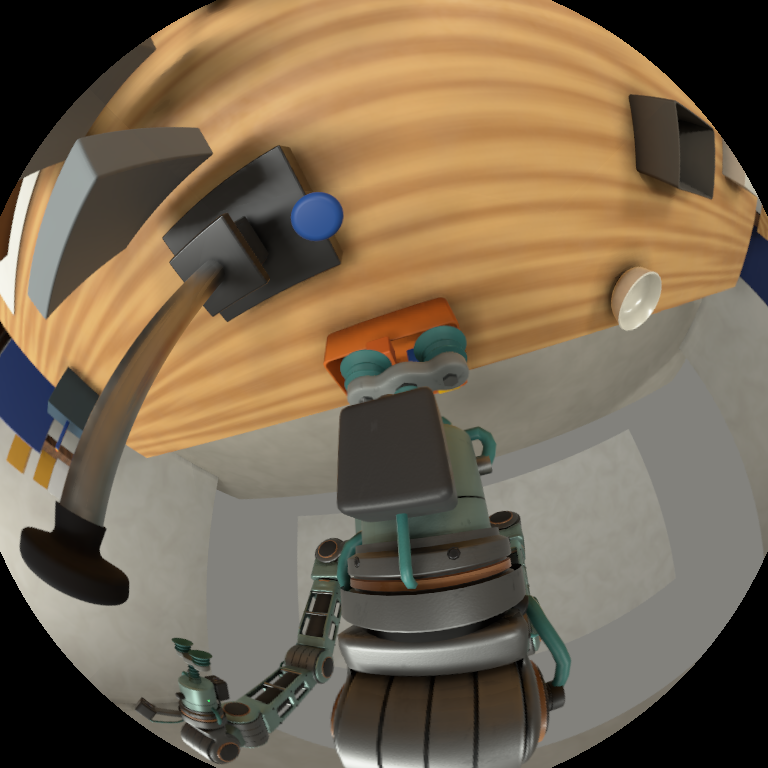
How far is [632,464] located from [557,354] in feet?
12.964

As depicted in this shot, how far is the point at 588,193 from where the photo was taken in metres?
0.156

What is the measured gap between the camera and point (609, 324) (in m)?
0.306

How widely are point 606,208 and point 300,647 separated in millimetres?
940

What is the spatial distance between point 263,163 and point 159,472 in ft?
10.671

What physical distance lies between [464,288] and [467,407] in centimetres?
172.1

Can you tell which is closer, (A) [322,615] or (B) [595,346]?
(A) [322,615]

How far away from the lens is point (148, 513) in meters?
1.580

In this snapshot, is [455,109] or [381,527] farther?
[455,109]

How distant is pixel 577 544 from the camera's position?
2603 millimetres

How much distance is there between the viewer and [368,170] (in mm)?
161

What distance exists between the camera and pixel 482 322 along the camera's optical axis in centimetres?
30.1

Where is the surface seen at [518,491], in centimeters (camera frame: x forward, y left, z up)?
(357.6, -226.9, -181.4)

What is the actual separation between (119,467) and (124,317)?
2776 mm

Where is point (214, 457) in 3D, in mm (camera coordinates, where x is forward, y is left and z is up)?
(2293, 1891, -820)

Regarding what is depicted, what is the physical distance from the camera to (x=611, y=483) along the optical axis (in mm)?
2878

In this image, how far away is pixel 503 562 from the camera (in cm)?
6.1

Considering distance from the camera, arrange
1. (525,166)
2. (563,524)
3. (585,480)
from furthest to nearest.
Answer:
1. (585,480)
2. (563,524)
3. (525,166)

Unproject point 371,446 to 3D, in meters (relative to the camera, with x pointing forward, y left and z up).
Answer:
(0.069, 0.004, -0.018)

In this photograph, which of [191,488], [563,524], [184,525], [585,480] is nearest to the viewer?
[184,525]

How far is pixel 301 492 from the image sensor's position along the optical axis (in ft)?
10.628

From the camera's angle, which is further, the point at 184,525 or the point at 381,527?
the point at 184,525

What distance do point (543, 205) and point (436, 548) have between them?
0.994 feet
